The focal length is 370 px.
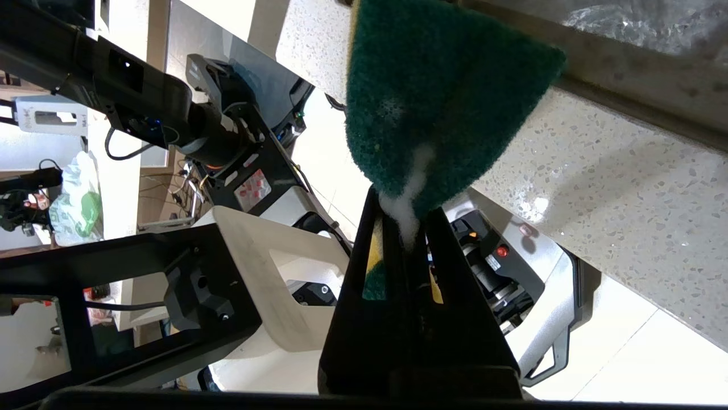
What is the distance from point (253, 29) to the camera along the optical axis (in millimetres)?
561

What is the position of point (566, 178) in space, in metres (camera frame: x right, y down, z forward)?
(0.152, -0.021, 0.276)

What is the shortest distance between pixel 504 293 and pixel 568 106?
84.1cm

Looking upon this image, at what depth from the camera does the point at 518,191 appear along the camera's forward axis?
0.303m

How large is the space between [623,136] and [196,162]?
60.1 cm

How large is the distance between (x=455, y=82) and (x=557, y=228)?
23.9 cm

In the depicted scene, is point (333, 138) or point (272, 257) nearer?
point (272, 257)

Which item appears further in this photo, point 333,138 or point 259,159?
point 333,138

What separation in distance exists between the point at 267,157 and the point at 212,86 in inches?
64.90

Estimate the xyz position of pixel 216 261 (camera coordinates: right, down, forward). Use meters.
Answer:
(-0.110, 0.040, 0.271)

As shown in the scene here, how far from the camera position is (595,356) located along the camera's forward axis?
1.072 metres

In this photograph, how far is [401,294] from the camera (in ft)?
0.286

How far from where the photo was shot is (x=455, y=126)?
0.299ft

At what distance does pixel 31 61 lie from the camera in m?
0.358

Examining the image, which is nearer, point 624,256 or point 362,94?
point 362,94

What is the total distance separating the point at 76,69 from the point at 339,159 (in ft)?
4.466

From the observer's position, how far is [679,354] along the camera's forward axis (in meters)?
0.949

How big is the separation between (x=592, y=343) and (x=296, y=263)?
106.9 cm

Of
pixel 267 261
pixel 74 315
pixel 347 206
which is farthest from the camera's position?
pixel 347 206

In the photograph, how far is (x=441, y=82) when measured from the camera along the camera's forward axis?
8.9cm

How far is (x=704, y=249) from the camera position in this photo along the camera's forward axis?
22.6cm

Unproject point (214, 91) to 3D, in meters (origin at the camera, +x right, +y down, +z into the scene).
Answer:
(-0.818, -0.624, 1.985)

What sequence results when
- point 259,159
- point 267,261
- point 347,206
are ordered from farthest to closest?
point 347,206, point 259,159, point 267,261
